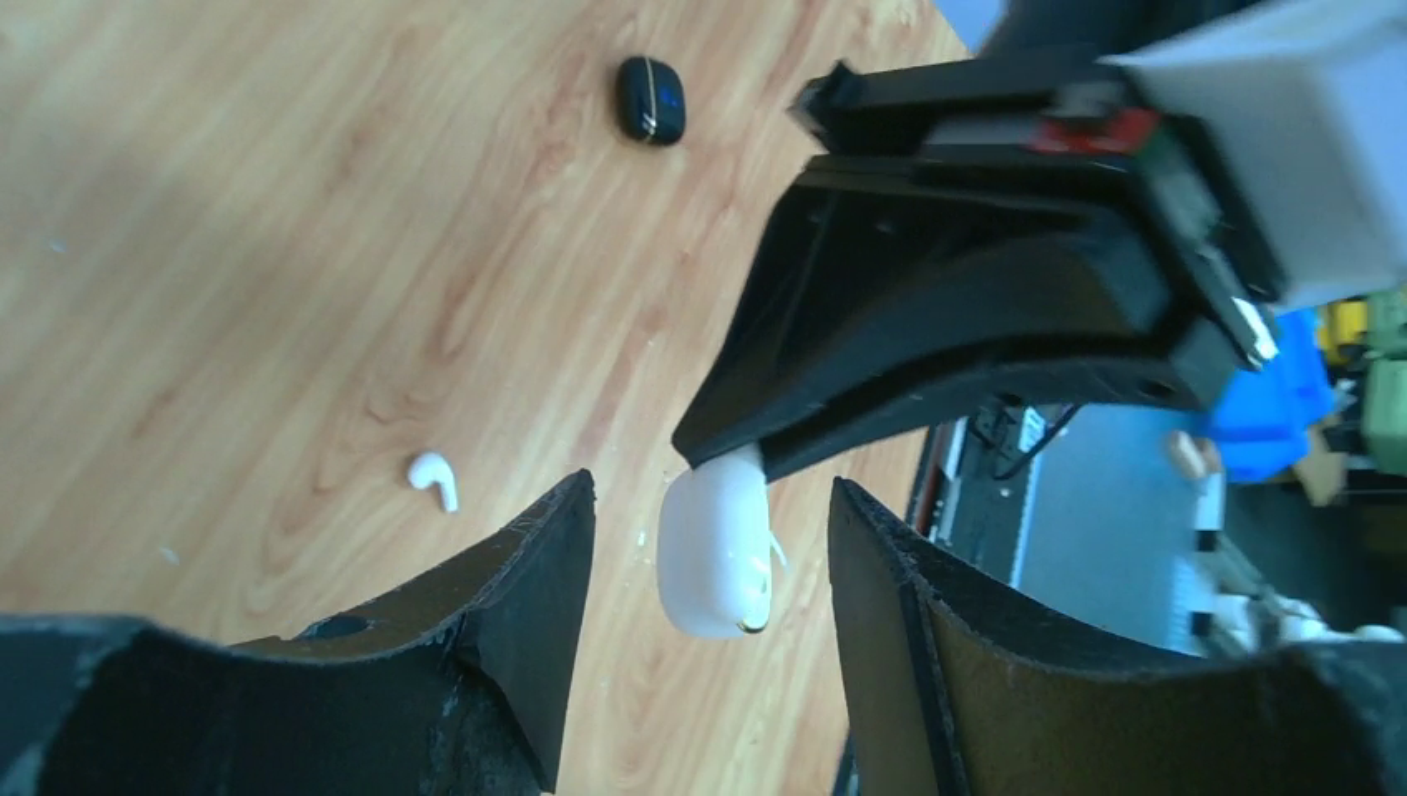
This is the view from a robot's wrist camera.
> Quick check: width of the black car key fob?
approximately 4.0 centimetres
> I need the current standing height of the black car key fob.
approximately 2.3 centimetres
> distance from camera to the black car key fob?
approximately 42.8 centimetres
